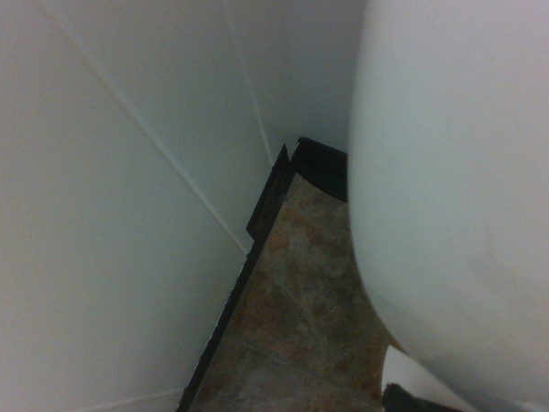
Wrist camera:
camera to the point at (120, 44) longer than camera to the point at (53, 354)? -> no
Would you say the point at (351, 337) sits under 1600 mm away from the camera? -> yes
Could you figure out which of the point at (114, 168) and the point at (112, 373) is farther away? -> point at (112, 373)
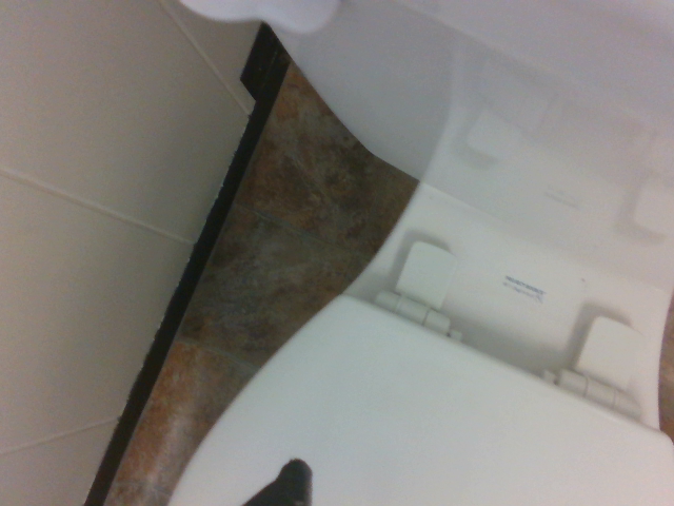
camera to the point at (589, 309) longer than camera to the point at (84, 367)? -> no
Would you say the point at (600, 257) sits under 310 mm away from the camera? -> no
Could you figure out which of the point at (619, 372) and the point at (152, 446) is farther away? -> point at (152, 446)
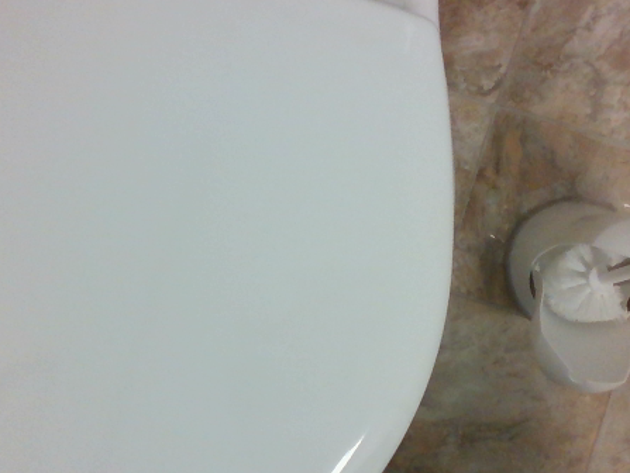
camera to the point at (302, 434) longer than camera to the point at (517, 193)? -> no
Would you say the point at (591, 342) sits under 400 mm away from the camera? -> no
